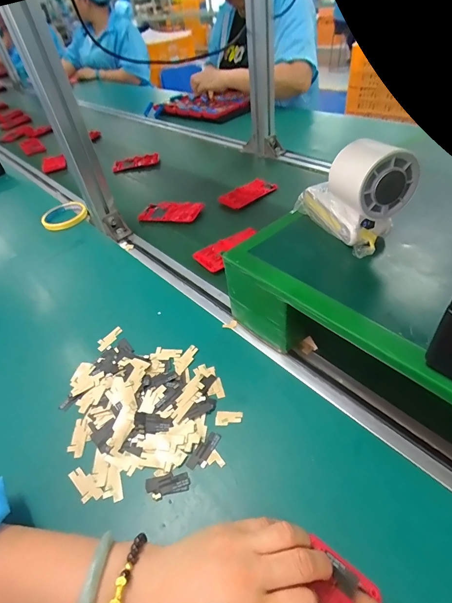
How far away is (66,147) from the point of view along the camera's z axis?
20.28 inches

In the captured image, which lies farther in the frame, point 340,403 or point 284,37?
point 284,37

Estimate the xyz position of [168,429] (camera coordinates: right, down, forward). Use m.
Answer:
(-0.060, 0.132, 0.340)

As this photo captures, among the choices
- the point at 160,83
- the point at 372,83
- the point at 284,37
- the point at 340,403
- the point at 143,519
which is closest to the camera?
the point at 143,519

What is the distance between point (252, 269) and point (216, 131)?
96.0 centimetres

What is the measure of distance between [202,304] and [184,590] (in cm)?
32.0

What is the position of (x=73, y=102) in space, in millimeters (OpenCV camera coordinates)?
(-226, -295, 486)

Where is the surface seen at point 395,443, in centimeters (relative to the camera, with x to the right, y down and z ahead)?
(16.1, 13.4, 31.3)

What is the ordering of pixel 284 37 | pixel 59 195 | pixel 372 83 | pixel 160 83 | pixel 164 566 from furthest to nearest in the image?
pixel 160 83
pixel 372 83
pixel 284 37
pixel 59 195
pixel 164 566

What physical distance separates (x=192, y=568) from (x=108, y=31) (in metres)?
2.132

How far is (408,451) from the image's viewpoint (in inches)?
12.05

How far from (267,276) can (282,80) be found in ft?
2.939

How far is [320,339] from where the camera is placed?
40.1 centimetres

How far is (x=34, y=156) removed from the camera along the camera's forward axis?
1.077 meters

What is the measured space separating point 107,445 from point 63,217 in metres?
0.540

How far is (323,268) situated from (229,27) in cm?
119.1

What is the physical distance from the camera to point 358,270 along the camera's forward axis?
352 millimetres

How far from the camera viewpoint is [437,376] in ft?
0.776

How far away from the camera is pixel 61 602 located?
228 millimetres

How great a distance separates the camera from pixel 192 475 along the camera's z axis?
30.9 cm

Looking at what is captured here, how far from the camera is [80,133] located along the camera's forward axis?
505mm

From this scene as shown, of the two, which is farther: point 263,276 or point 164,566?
point 263,276
